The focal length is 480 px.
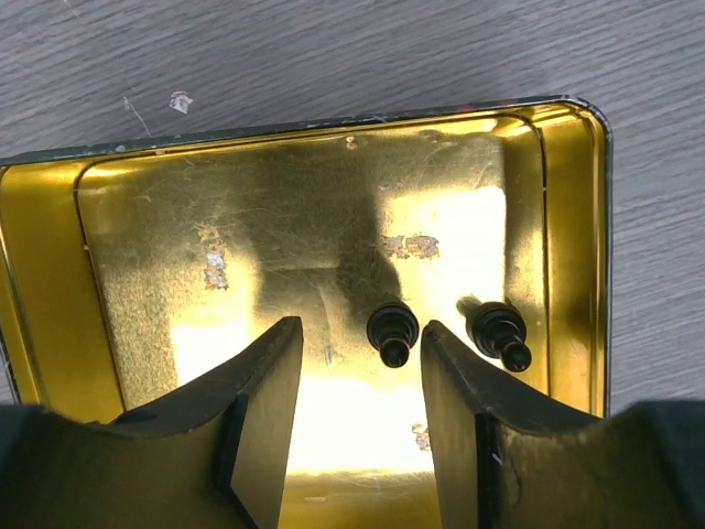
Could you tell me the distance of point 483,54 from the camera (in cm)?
16.4

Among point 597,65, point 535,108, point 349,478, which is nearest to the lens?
point 535,108

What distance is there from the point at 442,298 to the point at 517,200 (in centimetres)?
4.5

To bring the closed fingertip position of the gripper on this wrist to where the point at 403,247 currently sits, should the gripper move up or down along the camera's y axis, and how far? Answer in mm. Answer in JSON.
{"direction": "up", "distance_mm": 26}

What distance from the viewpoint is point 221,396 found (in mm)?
85

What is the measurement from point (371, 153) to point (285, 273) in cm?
5.5

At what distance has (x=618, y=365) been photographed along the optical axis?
0.183 metres

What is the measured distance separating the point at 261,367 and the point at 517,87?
131 mm

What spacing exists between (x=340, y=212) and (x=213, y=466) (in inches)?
4.79

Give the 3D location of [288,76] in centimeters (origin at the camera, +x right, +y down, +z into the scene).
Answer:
(-2.3, -6.6, 16.9)

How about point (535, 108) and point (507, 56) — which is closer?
point (535, 108)

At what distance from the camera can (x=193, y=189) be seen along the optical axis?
0.176 metres

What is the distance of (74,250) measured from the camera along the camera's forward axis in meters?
0.175

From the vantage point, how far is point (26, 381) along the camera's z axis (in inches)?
5.61

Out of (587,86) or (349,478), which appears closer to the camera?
(587,86)

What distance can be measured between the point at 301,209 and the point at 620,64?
0.123 m

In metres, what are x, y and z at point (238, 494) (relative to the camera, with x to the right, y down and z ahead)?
(-0.018, 0.036, 0.074)

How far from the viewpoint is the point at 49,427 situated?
3.7 centimetres

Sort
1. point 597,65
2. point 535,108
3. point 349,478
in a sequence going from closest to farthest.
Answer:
point 535,108 → point 597,65 → point 349,478

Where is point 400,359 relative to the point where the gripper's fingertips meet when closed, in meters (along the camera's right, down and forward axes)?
(0.014, 0.011, 0.004)

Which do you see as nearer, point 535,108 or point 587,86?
point 535,108

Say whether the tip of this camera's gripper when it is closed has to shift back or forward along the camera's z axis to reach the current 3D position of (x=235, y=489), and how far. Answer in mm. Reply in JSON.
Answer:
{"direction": "back", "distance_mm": 77}

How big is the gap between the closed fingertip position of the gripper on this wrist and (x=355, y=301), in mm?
33

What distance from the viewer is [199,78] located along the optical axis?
171mm

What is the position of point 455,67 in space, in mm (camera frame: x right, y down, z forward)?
(36, -68, 165)

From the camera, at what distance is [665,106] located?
0.163 metres

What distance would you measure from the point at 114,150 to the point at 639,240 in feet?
0.578
